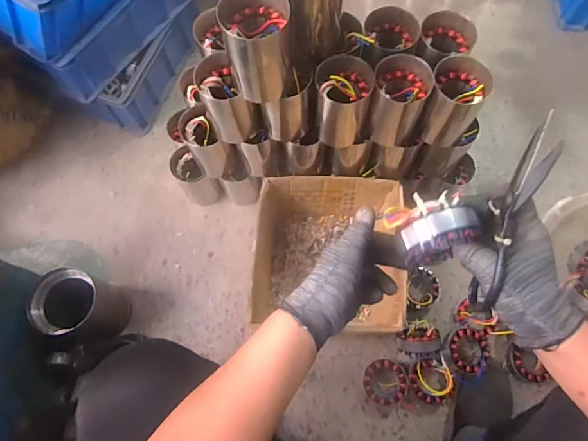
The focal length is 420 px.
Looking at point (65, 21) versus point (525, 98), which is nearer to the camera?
point (65, 21)

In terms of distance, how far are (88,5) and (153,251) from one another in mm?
508

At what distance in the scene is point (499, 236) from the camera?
395 millimetres

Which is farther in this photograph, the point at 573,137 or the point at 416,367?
the point at 573,137

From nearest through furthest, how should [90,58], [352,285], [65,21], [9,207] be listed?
1. [352,285]
2. [65,21]
3. [90,58]
4. [9,207]

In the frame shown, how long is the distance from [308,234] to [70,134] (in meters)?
0.657

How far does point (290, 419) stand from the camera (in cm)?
85.3

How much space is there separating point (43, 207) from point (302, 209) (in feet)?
2.033

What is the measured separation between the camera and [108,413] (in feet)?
1.442

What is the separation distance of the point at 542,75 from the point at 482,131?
0.765 ft

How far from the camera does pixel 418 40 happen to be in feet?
2.289

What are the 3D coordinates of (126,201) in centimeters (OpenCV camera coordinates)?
(-40.0, -4.5, 102.8)

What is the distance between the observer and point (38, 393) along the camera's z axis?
2.525 feet

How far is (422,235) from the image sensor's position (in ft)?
1.380

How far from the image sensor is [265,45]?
56.4cm

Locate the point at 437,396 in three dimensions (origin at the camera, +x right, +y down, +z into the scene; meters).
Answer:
(0.286, 0.350, 0.831)

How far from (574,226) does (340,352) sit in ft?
1.894

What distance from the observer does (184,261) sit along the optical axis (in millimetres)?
979

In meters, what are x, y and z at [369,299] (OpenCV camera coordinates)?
(0.088, 0.092, 0.489)

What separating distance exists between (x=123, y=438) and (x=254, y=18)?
0.540m

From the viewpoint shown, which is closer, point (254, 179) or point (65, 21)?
point (65, 21)

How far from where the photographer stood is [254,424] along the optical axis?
0.374m

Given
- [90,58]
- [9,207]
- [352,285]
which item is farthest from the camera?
[9,207]
